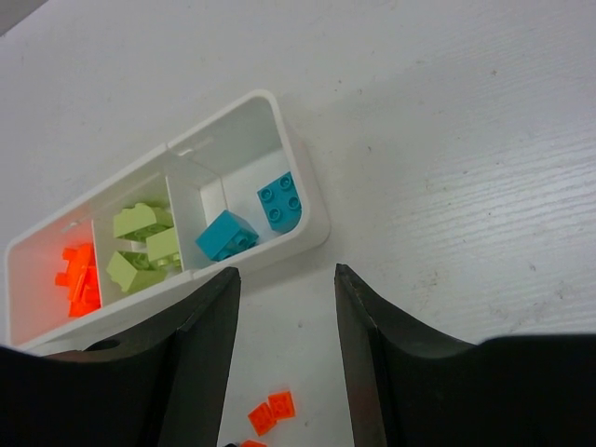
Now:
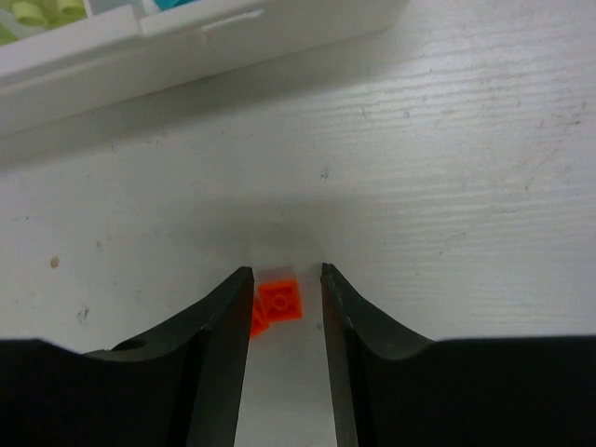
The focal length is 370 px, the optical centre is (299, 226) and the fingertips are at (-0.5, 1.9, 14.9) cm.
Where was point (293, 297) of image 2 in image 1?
[287, 402]
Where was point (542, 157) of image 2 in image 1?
[419, 307]
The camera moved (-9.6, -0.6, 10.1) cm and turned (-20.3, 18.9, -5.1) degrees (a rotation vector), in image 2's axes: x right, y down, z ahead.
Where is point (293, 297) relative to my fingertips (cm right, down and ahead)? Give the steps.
Same point in image 1: (287, 402)
Lens distortion: small
Corrected for the turn = (287, 402) rotated by (20.3, -18.9, 5.1) degrees = (155, 258)
Parallax in x = 155 - 293 = -138 px
Pixels from centre = 155 - 299 = -144 px
Depth = (focal length * move right - pixels from centre * move ahead) / parallax = (370 * (-9.6) - (-144) * 10.1) / (-138) = (-3552 - (-1454.4)) / (-138) = -2097.6 / (-138) = 15.2 cm
Right of the camera = (x - centre x) * depth / focal length = (293 - 299) * 15.2 / 370 = -0.2 cm
Down from the camera = (y - centre y) * depth / focal length = (297 - 226) * 15.2 / 370 = 2.9 cm
Offset = (right, down, depth) - fingertips = (-0.2, 2.9, 15.2) - (-0.5, 1.9, 14.9) = (0.3, 1.0, 0.3) cm
Would the fingertips close on that exact spot? yes
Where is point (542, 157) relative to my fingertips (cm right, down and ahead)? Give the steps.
Same point in image 1: (419, 307)
Lens distortion: small
Corrected for the turn = (419, 307) rotated by (20.3, -18.9, 5.1) degrees = (290, 177)
Parallax in x = 290 - 542 = -252 px
Pixels from centre = 290 - 299 = -9 px
Depth = (focal length * move right - pixels from centre * move ahead) / parallax = (370 * (-9.6) - (-9) * 10.1) / (-252) = (-3552 - (-90.9)) / (-252) = -3461.1 / (-252) = 13.7 cm
Right of the camera = (x - centre x) * depth / focal length = (542 - 299) * 13.7 / 370 = 9.0 cm
Down from the camera = (y - centre y) * depth / focal length = (157 - 226) * 13.7 / 370 = -2.6 cm
Offset = (right, down, depth) - fingertips = (9.0, -2.6, 13.7) - (-0.5, 1.9, 14.9) = (9.5, -4.5, -1.2) cm
Would the fingertips close on that exact spot? no
